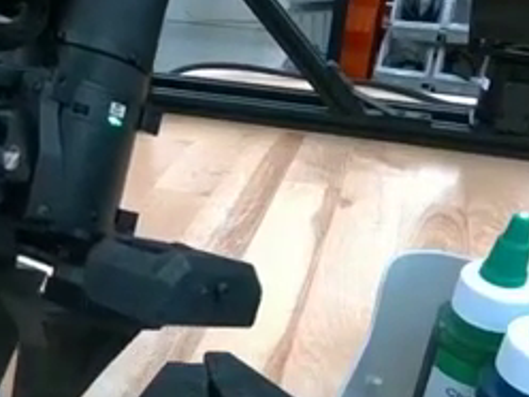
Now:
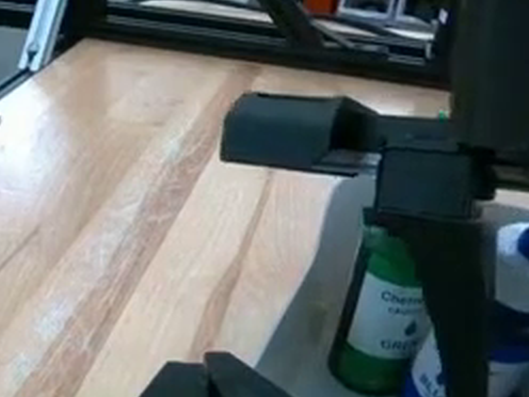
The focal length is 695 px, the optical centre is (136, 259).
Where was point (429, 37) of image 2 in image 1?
[472, 102]
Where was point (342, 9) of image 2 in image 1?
[379, 68]
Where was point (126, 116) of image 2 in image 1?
[174, 186]
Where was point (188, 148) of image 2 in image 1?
[236, 218]
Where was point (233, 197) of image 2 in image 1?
[282, 267]
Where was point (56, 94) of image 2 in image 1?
hidden
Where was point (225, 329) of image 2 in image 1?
out of view
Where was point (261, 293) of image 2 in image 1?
[313, 366]
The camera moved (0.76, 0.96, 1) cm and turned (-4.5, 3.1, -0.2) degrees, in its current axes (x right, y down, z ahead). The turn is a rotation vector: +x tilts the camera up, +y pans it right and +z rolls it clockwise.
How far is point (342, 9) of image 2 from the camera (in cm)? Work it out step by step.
Same point in image 1: (379, 68)
Lens distortion: small
Corrected for the turn = (379, 68) rotated by (4.5, -3.1, 0.2) degrees = (344, 13)
Disparity in y = 13 - 9 = 4 px, too small to triangulate
Estimated depth ≈ 232.3 cm
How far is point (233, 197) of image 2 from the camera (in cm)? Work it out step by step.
Same point in image 1: (282, 267)
Lens distortion: small
Corrected for the turn = (282, 267) rotated by (4.5, -3.1, 0.2) degrees = (243, 213)
Disparity in y = 213 - 197 = 16 px
Pixels from centre = 213 - 259 = -46 px
Depth = (focal length · move down - pixels from centre · move ahead) / disparity = (695 · 0.96 - (-46) · 1) / 16 = (667.2 - (-46)) / 16 = 713.2 / 16 = 44.6 cm
